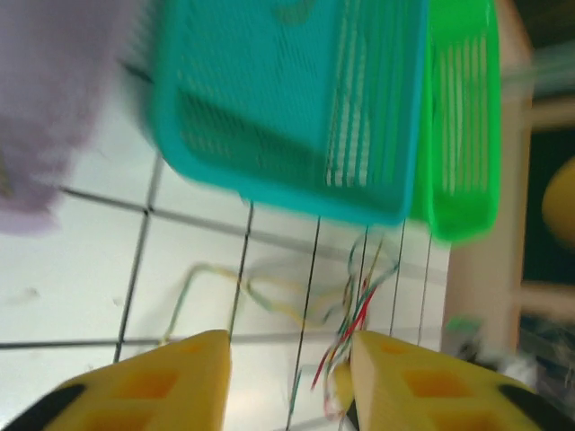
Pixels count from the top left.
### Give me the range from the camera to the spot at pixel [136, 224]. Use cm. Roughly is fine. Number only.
27

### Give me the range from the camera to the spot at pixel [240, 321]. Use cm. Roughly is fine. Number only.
34

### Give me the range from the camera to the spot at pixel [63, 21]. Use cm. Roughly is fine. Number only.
23

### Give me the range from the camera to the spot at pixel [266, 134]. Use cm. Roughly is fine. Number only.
35

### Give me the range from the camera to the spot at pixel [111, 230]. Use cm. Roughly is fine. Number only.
26

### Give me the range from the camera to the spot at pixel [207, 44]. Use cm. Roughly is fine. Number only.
30

